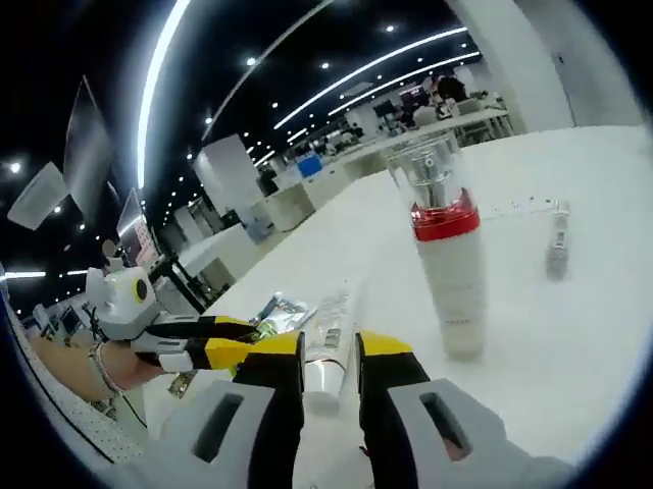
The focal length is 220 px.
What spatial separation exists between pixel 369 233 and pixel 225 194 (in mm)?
4645

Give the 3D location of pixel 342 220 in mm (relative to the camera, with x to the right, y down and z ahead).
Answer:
(32, -55, 602)

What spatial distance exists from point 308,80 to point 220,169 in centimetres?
274.9

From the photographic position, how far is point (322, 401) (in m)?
0.163

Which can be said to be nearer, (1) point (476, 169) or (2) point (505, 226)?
(2) point (505, 226)

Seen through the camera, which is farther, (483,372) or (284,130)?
(284,130)

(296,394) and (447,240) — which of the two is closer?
(296,394)

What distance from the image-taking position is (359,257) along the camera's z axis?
380 mm

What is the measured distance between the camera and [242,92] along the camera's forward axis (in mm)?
3007

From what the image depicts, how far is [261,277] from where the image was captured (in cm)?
51.3

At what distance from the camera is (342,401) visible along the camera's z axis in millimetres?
157

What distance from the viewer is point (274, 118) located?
4892 mm

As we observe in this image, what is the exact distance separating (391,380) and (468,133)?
11.794ft

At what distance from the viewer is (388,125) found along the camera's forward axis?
4.737 metres

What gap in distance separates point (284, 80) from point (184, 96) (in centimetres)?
198.3

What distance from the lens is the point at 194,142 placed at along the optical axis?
3678 millimetres

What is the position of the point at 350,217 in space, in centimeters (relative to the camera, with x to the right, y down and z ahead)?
(5.4, -6.2, 59.0)

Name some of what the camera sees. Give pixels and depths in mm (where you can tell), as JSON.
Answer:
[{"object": "tube", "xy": [324, 351], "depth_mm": 184}, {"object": "sachet", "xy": [273, 310], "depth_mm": 345}, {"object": "pump bottle", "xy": [447, 267], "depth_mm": 103}, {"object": "small vial", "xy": [556, 239]}]
